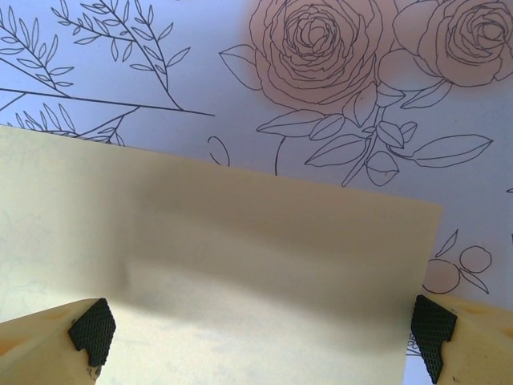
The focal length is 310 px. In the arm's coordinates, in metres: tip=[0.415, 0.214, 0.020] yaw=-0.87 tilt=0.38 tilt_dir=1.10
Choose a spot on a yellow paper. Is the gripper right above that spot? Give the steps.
Yellow paper: pixel (237, 276)
Spot straight below the gripper: (265, 302)
Gap right in the image: about -0.009 m
Gap up in the image: about 0.009 m
Image right, in the arm's axes = (cos(yaw), sin(yaw)) = (cos(-0.87), sin(-0.87)) = (0.645, -0.764)
Image up, in the arm's axes = (-sin(yaw), cos(yaw)) = (0.764, 0.645)
Move = gap right * image right + gap up * image up = -0.009 * (0.645, -0.764) + 0.009 * (0.764, 0.645) = (0.001, 0.013) m
Target = tip + move = (0.415, 0.214) + (0.001, 0.013) = (0.416, 0.227) m
Distance to move = sqrt(0.001^2 + 0.013^2) = 0.013 m
Lined up (within 0.02 m)? 0.013 < 0.02, so yes
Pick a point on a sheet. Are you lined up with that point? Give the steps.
Sheet: pixel (374, 95)
Spot straight below the gripper: (265, 302)
Gap right in the image: about 0.032 m
Gap up in the image: about 0.063 m
Image right, in the arm's axes = (cos(yaw), sin(yaw)) = (cos(-0.87), sin(-0.87)) = (0.645, -0.764)
Image up, in the arm's axes = (-sin(yaw), cos(yaw)) = (0.764, 0.645)
Move = gap right * image right + gap up * image up = 0.032 * (0.645, -0.764) + 0.063 * (0.764, 0.645) = (0.069, 0.016) m
Target = tip + move = (0.415, 0.214) + (0.069, 0.016) = (0.484, 0.230) m
Distance to move = sqrt(0.069^2 + 0.016^2) = 0.071 m
Lined up (within 0.02 m)? 0.071 >= 0.02, so no
